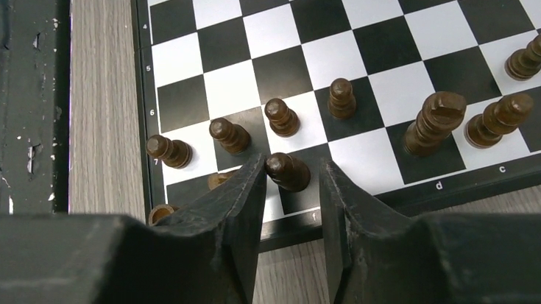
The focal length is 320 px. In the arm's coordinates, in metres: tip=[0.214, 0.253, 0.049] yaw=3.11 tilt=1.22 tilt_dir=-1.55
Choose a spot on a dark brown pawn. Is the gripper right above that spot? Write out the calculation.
Dark brown pawn: pixel (170, 151)
Spot straight below the gripper: (290, 164)
Gap right in the image: about -0.064 m
Gap up in the image: about 0.010 m
Image right, in the arm's axes = (cos(yaw), sin(yaw)) = (cos(3.11), sin(3.11)) = (-1.000, 0.032)
Image up, in the arm's axes = (-sin(yaw), cos(yaw)) = (-0.032, -1.000)
Move = gap right * image right + gap up * image up = -0.064 * (-1.000, 0.032) + 0.010 * (-0.032, -1.000) = (0.064, -0.012) m
New position = tip + move = (0.214, 0.253) + (0.064, -0.012) = (0.278, 0.241) m
Distance to move = sqrt(0.064^2 + (-0.012)^2) = 0.065 m
Lined up (within 0.02 m)? 0.065 >= 0.02, so no
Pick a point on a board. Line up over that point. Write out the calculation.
Board: pixel (263, 23)
Spot straight below the gripper: (290, 164)
Gap right in the image: about -0.021 m
Gap up in the image: about 0.095 m
Image right, in the arm's axes = (cos(yaw), sin(yaw)) = (cos(3.11), sin(3.11)) = (-1.000, 0.032)
Image up, in the arm's axes = (-sin(yaw), cos(yaw)) = (-0.032, -1.000)
Move = gap right * image right + gap up * image up = -0.021 * (-1.000, 0.032) + 0.095 * (-0.032, -1.000) = (0.018, -0.096) m
New position = tip + move = (0.214, 0.253) + (0.018, -0.096) = (0.232, 0.157) m
Distance to move = sqrt(0.018^2 + (-0.096)^2) = 0.098 m
Lined up already (within 0.02 m)? 0.098 >= 0.02, so no
